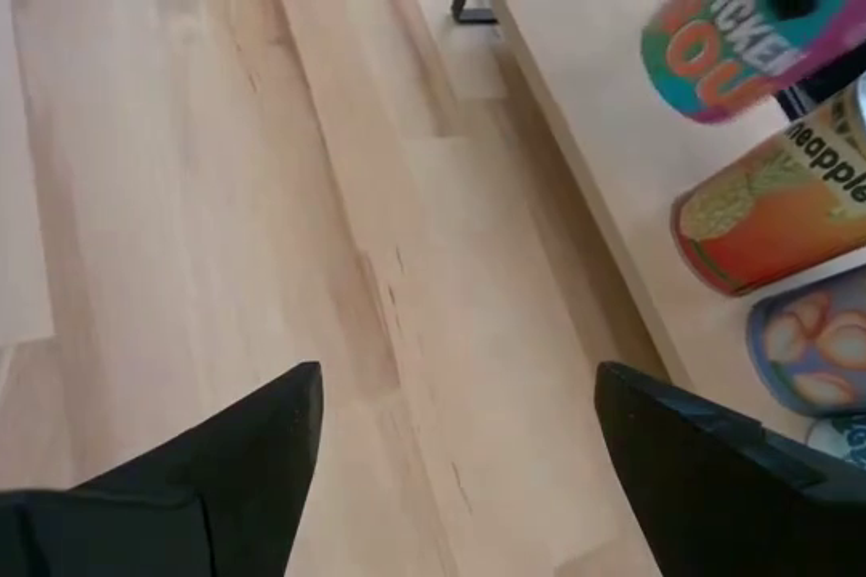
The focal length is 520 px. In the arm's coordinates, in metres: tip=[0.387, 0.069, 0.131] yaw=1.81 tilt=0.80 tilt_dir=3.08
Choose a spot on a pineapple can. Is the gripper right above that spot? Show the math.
Pineapple can: pixel (829, 189)
Going straight down, the gripper lands at: (349, 450)
Gap right in the picture ~ 0.176 m
Gap up in the picture ~ 0.098 m
Picture right, in the arm's axes = (cos(yaw), sin(yaw)) = (cos(1.81), sin(1.81)) = (-0.237, 0.972)
Picture up, in the arm's axes = (-sin(yaw), cos(yaw)) = (-0.972, -0.237)
Move = gap right * picture right + gap up * picture up = 0.176 * (-0.237, 0.972) + 0.098 * (-0.972, -0.237) = (-0.137, 0.148) m
Goal = tip + move = (0.387, 0.069) + (-0.137, 0.148) = (0.250, 0.217) m
Length of the move = sqrt((-0.137)**2 + 0.148**2) = 0.202 m
Lined up (within 0.02 m)? 0.202 >= 0.02, so no
